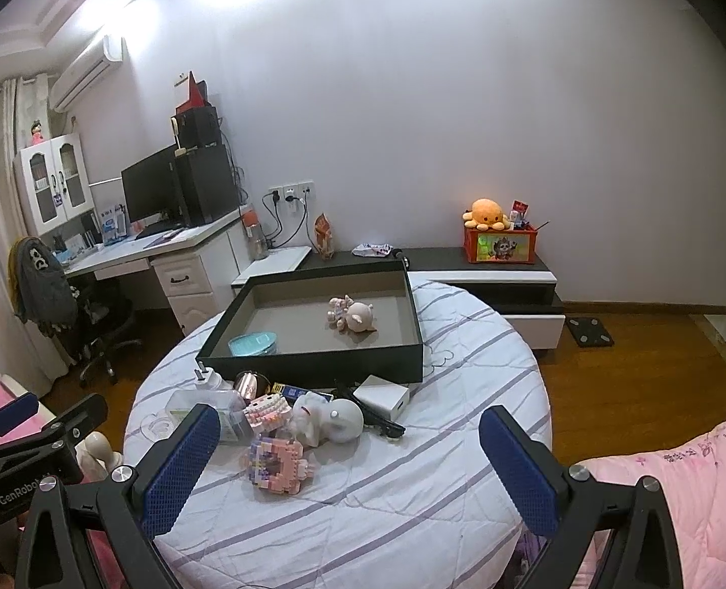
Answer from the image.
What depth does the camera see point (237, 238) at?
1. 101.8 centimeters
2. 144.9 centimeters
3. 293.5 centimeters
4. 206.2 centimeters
2. 144.9 centimeters
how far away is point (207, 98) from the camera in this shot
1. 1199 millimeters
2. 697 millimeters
1. 1199 millimeters
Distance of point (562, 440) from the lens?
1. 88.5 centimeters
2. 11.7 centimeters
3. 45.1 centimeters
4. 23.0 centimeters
1. 88.5 centimeters
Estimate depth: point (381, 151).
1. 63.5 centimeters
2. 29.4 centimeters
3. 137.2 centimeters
3. 137.2 centimeters
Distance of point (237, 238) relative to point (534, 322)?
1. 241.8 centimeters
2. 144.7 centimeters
2. 144.7 centimeters
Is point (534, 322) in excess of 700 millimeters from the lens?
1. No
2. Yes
2. Yes
